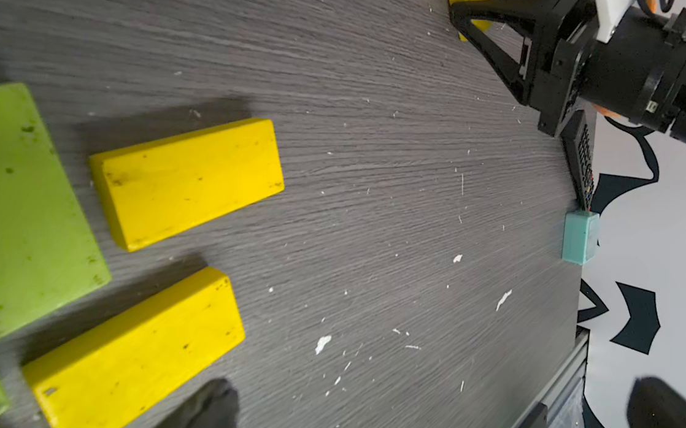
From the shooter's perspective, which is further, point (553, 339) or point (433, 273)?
point (553, 339)

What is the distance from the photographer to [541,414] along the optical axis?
1.687 feet

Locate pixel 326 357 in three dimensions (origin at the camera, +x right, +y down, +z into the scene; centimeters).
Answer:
(-0.6, 7.4, 24.4)

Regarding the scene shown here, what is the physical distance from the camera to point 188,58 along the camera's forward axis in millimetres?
166

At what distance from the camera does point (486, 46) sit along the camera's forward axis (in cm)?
25.4

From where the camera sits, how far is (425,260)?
298mm

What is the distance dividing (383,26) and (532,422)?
0.481 m

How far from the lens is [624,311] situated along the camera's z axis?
0.614 m

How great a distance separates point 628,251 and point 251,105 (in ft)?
2.146

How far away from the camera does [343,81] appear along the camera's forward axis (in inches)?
8.58

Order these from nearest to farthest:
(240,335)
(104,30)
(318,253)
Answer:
(104,30)
(240,335)
(318,253)

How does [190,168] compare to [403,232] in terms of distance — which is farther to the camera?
[403,232]

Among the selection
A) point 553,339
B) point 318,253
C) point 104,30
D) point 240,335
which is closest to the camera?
point 104,30

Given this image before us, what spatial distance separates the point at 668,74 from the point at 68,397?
0.282m

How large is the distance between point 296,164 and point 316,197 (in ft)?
0.071

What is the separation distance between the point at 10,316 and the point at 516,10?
257 mm

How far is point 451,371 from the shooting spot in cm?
35.1

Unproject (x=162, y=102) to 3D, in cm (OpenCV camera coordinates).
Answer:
(-6.4, -3.9, 16.4)

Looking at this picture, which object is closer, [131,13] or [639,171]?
[131,13]

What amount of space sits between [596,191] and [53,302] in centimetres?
70.0

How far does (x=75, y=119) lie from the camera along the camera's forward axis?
0.149 metres

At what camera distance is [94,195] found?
6.16 inches

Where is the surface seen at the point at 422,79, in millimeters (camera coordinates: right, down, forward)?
(53, -84, 262)
